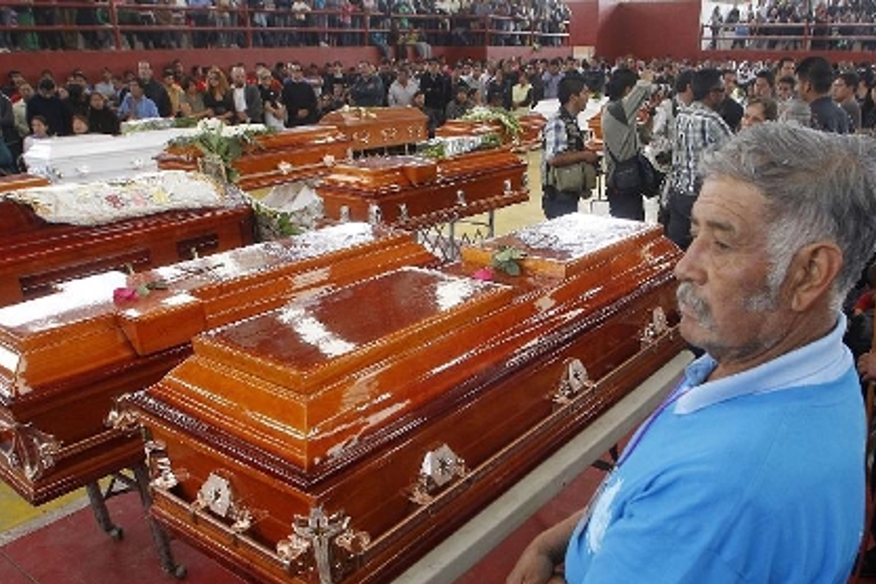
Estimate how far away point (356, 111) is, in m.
8.02
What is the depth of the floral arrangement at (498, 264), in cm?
223.2
